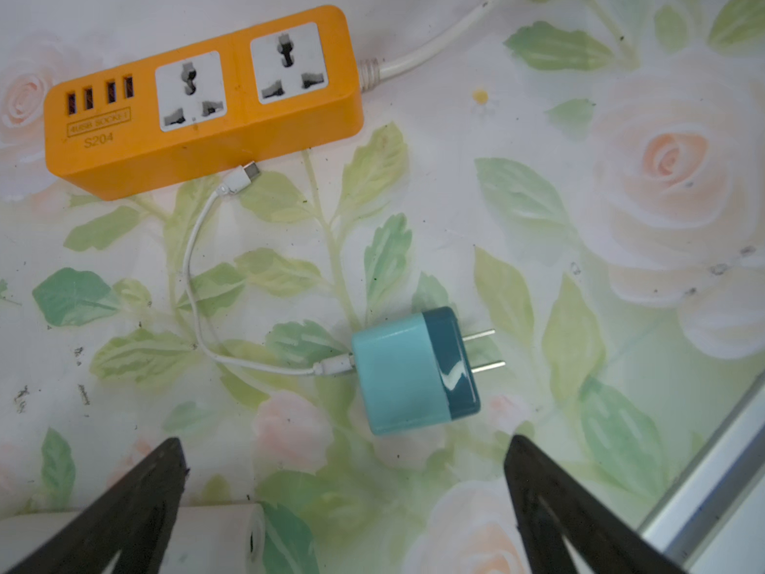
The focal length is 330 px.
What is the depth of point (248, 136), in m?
0.162
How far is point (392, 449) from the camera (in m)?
0.152
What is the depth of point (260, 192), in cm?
18.1
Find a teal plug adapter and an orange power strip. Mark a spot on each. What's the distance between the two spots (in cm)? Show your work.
Teal plug adapter: pixel (412, 363), depth ≈ 13.3 cm
Orange power strip: pixel (256, 93), depth ≈ 15.6 cm
Difference in the image plane ≈ 13.3 cm
Depth difference = 15.6 − 13.3 = 2.3 cm
Distance = √(difference in the image plane² + depth difference²) = √(13.3² + 2.3²) = 13.5 cm
